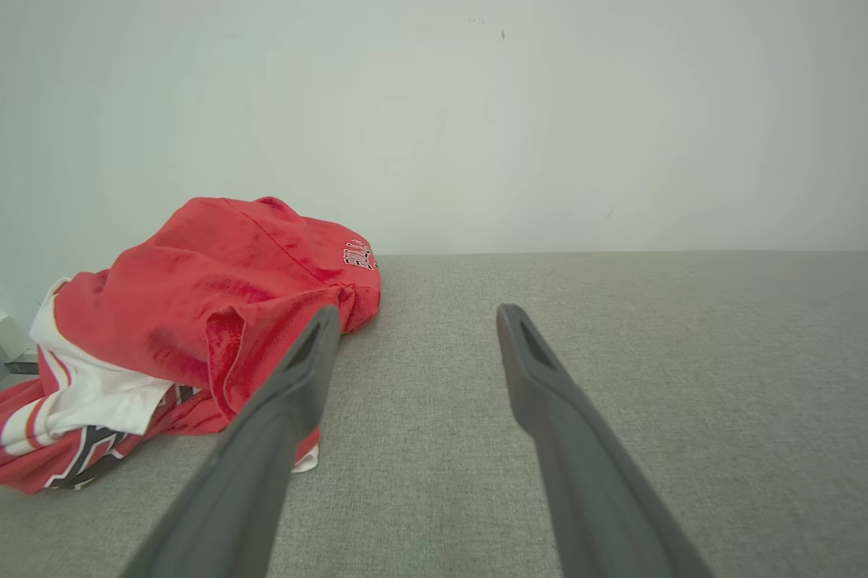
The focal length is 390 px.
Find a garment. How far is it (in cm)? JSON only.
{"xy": [165, 331], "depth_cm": 20.7}
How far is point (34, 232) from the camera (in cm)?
67.0
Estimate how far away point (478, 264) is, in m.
0.435
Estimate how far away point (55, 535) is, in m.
0.197
